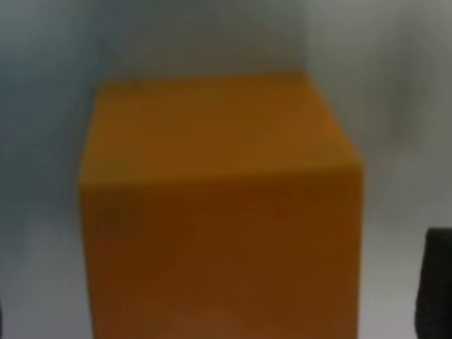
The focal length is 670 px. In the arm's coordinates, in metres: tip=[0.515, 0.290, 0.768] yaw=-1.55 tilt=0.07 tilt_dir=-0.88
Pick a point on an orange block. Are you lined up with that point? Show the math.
Orange block: pixel (222, 183)
Spot straight below the gripper: (218, 251)
Gap right in the image ≈ -0.001 m
Gap up in the image ≈ 0.025 m
Image right, in the arm's axes = (cos(yaw), sin(yaw)) = (cos(-1.55), sin(-1.55)) = (0.021, -1.000)
Image up, in the arm's axes = (-sin(yaw), cos(yaw)) = (1.000, 0.021)
Move = gap right × image right + gap up × image up = -0.001 × (0.021, -1.000) + 0.025 × (1.000, 0.021) = (0.025, 0.002) m
New position = tip + move = (0.515, 0.290) + (0.025, 0.002) = (0.540, 0.292) m
Length of the move = √(0.025² + 0.002²) = 0.025 m
Lined up (within 0.02 m)? 0.025 ≥ 0.02, so no
